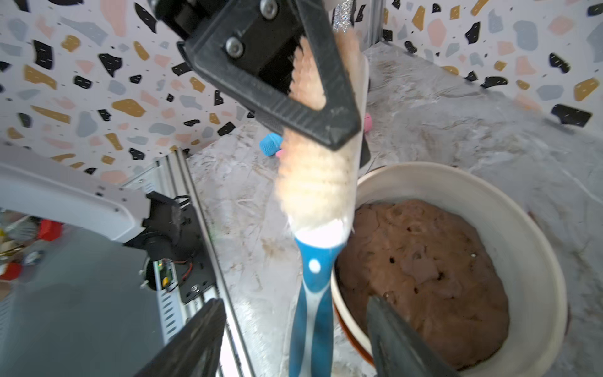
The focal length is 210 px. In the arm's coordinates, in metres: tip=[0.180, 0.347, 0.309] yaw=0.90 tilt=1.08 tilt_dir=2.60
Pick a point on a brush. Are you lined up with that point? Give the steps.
Brush: at (317, 178)
Where the gripper would land, going straight down: (305, 312)
Error right in the image ~ 0.015 m
Error up in the image ~ 0.041 m
Image right, in the arm's axes = (cos(yaw), sin(yaw)) = (cos(0.90), sin(0.90)) = (0.622, 0.783)
Image up, in the arm's axes = (-sin(yaw), cos(yaw)) = (-0.783, 0.622)
Move = error right * image right + error up * image up = 0.015 * (0.622, 0.783) + 0.041 * (-0.783, 0.622) = (-0.023, 0.037) m
Target = tip + move = (0.180, 0.347) + (-0.023, 0.037) = (0.157, 0.384) m
Length of the move = sqrt((-0.023)**2 + 0.037**2) = 0.044 m
Lined up (within 0.02 m)? 0.044 >= 0.02, so no
